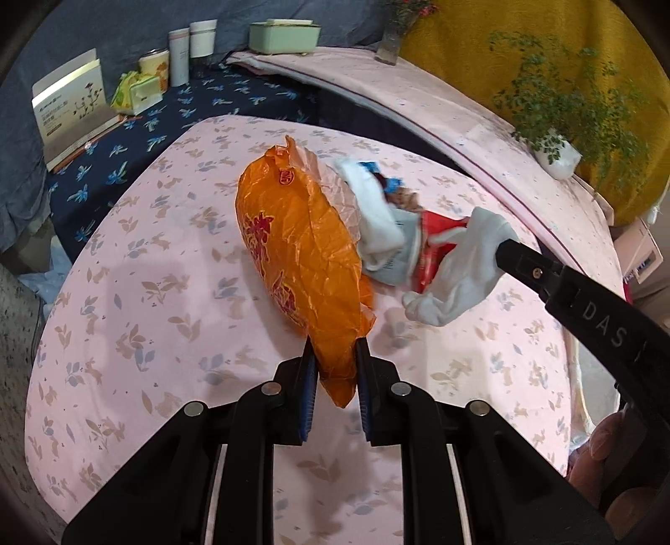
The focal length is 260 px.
Of the surface at (418, 214) and the pink floral tablecloth @ (168, 294), the one in front from the camera's view is the pink floral tablecloth @ (168, 294).
Out of the orange plastic bag @ (302, 247) and the surface at (136, 354), the one further from the camera is the surface at (136, 354).
The camera sees the surface at (501, 104) at a depth of 55 centimetres.
The camera sees the surface at (502, 386) at a depth of 22 centimetres.
The depth of the surface at (235, 317) is 21 centimetres.
The nearer to the camera, of the surface at (340, 123) and the surface at (178, 426), is the surface at (178, 426).
Measured in 3D, the distance from the orange plastic bag @ (302, 247) to the surface at (502, 386) is 26 centimetres.
